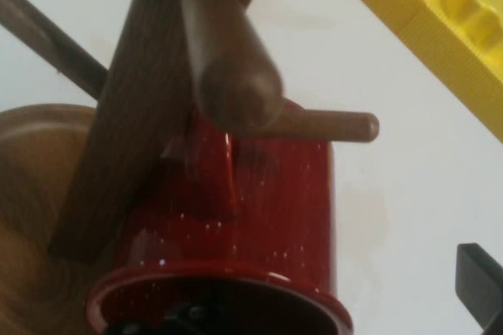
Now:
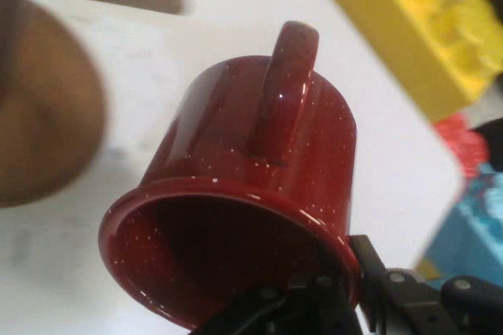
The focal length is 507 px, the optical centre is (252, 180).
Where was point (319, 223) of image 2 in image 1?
moved
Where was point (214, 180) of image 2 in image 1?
moved
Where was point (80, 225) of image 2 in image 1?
out of view
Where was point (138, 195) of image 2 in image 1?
moved
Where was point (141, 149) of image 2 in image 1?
hidden
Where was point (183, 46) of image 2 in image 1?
hidden
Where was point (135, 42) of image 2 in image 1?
hidden
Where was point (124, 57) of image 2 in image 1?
hidden
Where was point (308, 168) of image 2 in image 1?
moved
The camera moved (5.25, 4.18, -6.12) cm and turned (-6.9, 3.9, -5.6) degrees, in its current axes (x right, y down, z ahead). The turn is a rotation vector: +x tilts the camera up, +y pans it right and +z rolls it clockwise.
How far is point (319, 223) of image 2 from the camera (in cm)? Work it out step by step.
Match in image 1: it moved, so can't triangulate
Estimated depth ≈ 14.6 cm
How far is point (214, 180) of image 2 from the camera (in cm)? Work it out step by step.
Match in image 1: it moved, so can't triangulate
Estimated depth ≈ 14.3 cm
